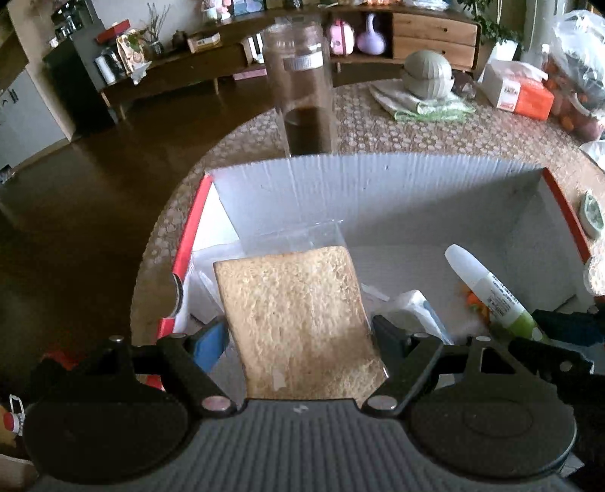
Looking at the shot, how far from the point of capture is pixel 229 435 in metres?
0.050

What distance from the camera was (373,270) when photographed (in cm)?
25.5

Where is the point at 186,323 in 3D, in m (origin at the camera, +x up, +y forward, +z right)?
(-0.043, 0.160, -0.069)

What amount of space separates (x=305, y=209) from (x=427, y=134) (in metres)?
0.262

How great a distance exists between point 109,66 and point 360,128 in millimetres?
2124

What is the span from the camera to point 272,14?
120.9 cm

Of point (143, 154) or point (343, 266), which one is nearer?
point (343, 266)

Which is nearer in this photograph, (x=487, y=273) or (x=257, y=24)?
(x=487, y=273)

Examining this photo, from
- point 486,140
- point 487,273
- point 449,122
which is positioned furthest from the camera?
point 449,122

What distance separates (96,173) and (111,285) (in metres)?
0.986

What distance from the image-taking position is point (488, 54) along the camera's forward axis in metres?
1.074

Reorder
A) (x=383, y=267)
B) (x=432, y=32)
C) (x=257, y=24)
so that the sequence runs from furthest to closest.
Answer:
(x=257, y=24) → (x=432, y=32) → (x=383, y=267)

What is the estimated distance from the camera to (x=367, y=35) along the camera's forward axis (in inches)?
47.31

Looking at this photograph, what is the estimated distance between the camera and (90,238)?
45.55 inches

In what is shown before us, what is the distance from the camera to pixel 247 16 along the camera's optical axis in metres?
1.261

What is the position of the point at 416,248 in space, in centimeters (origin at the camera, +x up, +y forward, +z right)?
(0.4, 25.8, 11.3)

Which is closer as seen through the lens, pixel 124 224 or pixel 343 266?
pixel 343 266

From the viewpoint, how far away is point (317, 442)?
0.159 feet

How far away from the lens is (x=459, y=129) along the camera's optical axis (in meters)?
0.360

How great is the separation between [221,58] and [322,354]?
5.999 ft

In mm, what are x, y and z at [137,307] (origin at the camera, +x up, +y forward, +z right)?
(-62, 276, -182)

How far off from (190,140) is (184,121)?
255 mm

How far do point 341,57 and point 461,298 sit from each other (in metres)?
1.622
